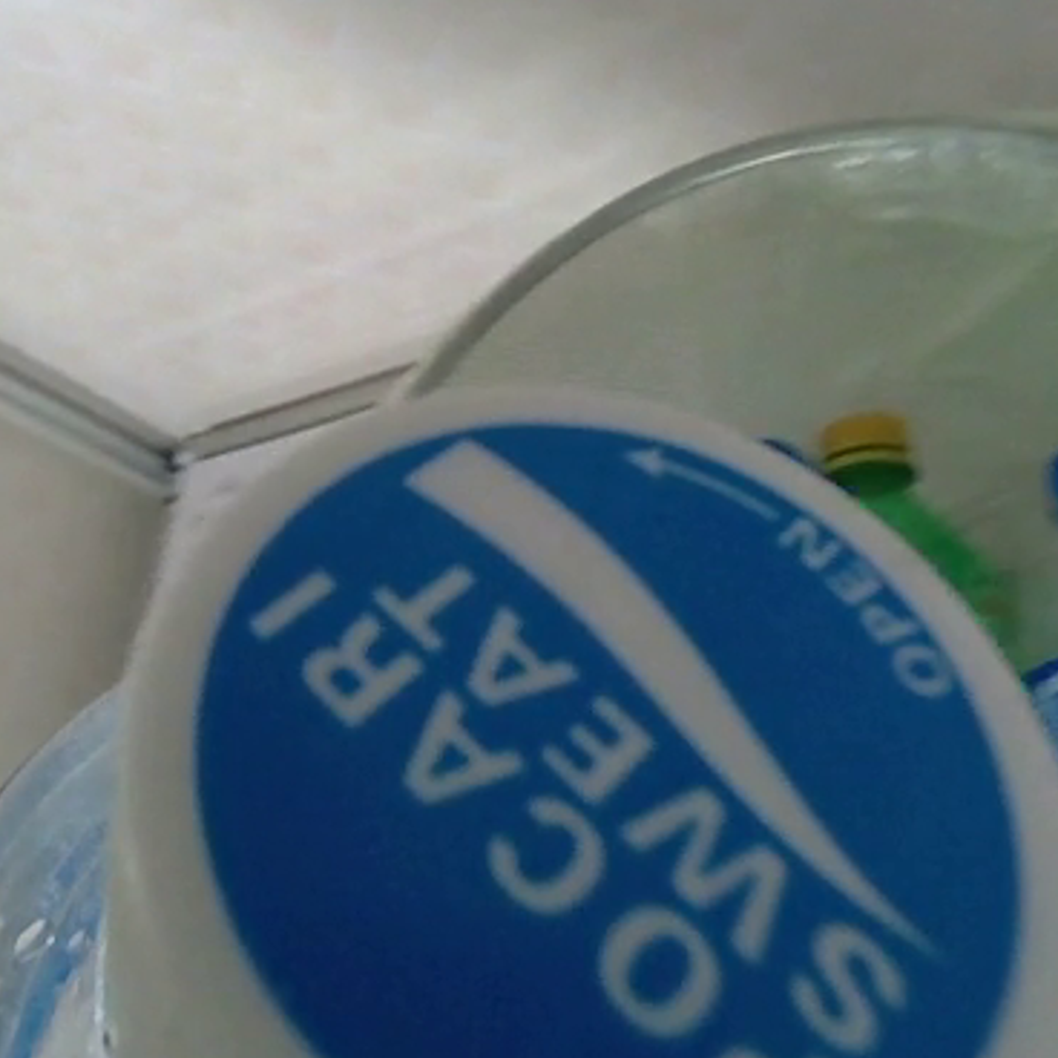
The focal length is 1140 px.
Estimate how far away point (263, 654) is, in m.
0.062
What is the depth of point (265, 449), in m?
0.881
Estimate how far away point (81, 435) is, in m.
0.937
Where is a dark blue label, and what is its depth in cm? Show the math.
Pixel: (602, 806)
Edge pixels: (199, 789), (999, 789)
Span in the image = 999 − 199 = 800 px
Physical span ≈ 4.3 cm
Depth = focal length × physical span / span in the image = 1140 × 4.3 / 800 = 6.1 cm
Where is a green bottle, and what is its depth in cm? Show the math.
Pixel: (866, 447)
Edge pixels: (839, 421), (1010, 592)
Span in the image = √((1010 − 839)² + (592 − 421)²) = 242 px
Physical span ≈ 7.6 cm
Depth = focal length × physical span / span in the image = 1140 × 7.6 / 242 = 35.8 cm
